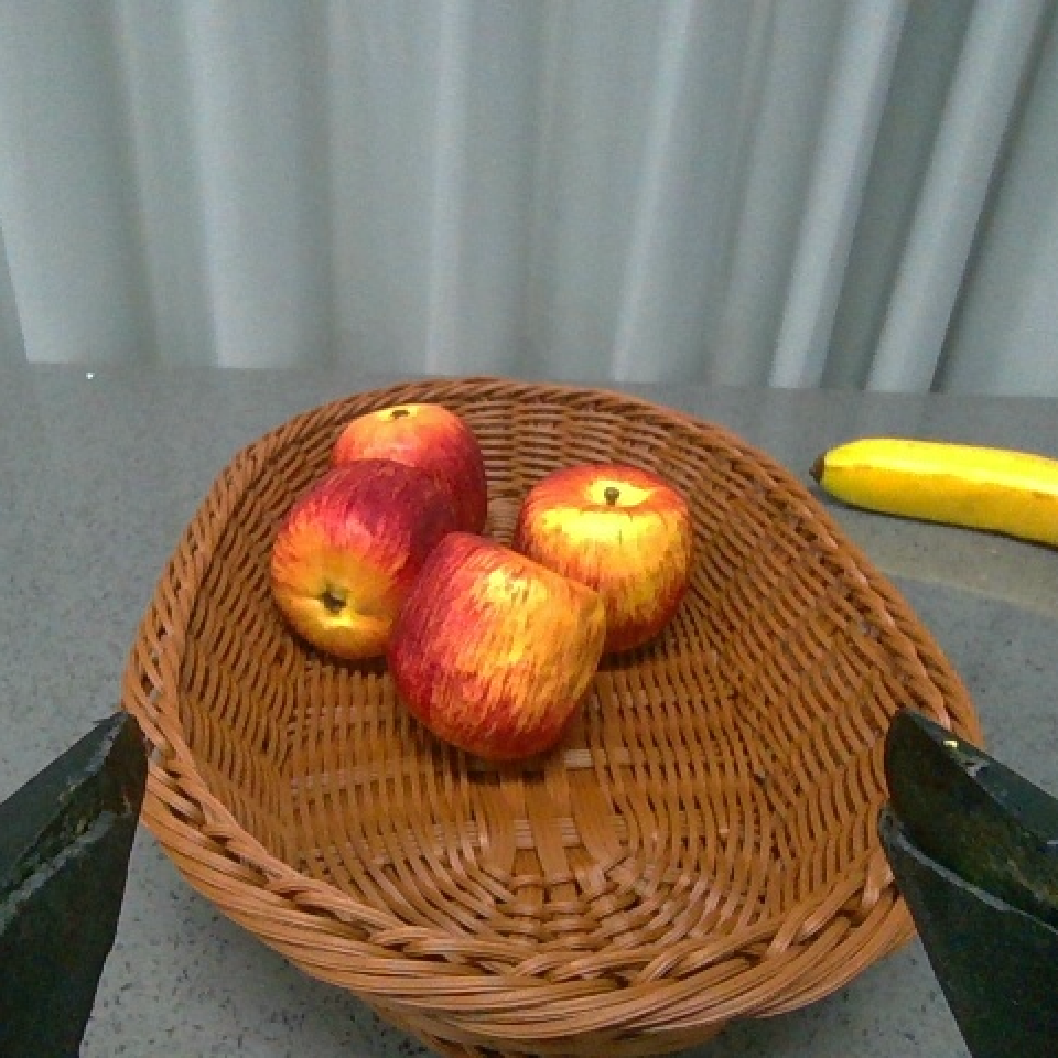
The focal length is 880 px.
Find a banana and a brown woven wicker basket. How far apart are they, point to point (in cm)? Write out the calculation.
Banana: at (1017, 494), depth: about 44.4 cm
Brown woven wicker basket: at (653, 882), depth: about 24.9 cm
Difference in the image plane: about 26.7 cm
Depth difference = 44.4 - 24.9 = 19.5 cm
Total distance = sqrt(difference in the image plane^2 + depth difference^2) = sqrt(26.7^2 + 19.5^2) = 33.1 cm
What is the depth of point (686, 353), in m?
0.67
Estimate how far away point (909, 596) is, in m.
0.41
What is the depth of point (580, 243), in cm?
64.5
